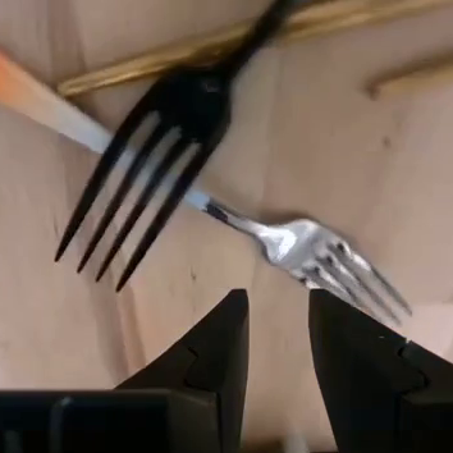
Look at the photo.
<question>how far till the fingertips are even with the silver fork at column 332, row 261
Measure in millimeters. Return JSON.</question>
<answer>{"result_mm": 33}</answer>
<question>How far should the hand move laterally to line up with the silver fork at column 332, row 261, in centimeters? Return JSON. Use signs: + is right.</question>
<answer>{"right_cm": 1.8}</answer>
